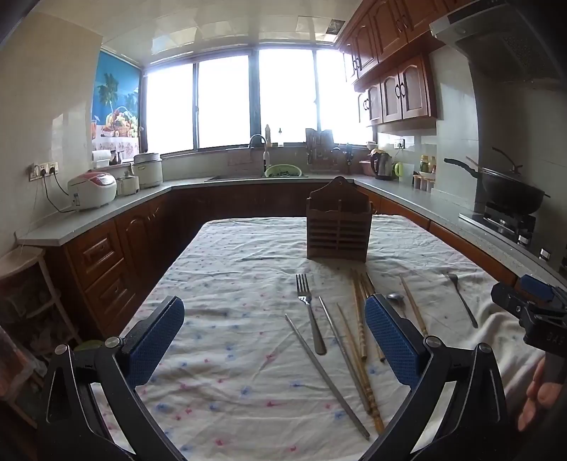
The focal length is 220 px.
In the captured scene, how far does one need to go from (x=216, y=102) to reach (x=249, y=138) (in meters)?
0.579

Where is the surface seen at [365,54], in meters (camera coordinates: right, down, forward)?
(0.741, -1.425, 1.200)

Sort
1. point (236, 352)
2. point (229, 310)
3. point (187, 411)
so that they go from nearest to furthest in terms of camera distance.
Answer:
point (187, 411), point (236, 352), point (229, 310)

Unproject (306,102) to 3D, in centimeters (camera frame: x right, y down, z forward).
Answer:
(36.0, -139.3, 203.5)

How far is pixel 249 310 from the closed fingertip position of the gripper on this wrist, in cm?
23.0

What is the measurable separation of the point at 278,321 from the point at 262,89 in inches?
93.65

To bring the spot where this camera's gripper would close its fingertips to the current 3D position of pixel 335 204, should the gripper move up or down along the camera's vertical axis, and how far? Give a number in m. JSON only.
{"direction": "up", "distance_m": 0.103}

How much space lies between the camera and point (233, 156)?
2.038 metres

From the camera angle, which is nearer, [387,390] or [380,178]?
[387,390]

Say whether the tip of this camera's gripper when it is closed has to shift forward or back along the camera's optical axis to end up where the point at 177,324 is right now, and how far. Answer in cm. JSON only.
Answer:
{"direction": "back", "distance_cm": 3.6}

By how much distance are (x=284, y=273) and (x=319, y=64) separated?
8.087 feet

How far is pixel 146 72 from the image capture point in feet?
5.846

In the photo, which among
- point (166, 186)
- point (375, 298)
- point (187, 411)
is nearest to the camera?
point (375, 298)

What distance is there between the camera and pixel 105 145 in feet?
4.786

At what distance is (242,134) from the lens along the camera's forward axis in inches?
85.26

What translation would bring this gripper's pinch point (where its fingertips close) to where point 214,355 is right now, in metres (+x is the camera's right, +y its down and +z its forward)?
(-0.076, 0.127, 0.117)

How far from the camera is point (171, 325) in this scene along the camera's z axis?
0.293 ft

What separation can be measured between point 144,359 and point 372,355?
0.272m

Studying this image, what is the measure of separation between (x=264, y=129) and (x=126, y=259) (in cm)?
166.3

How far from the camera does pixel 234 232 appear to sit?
0.685m

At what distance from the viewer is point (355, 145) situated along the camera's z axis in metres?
2.069

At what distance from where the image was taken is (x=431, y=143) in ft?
3.915

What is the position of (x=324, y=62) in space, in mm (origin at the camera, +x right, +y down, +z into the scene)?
(582, -1903, 1856)

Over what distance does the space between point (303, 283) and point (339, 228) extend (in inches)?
5.98

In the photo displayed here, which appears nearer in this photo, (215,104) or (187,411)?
(187,411)

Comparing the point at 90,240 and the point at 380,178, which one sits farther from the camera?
the point at 380,178

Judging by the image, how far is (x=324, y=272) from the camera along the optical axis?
1.458ft
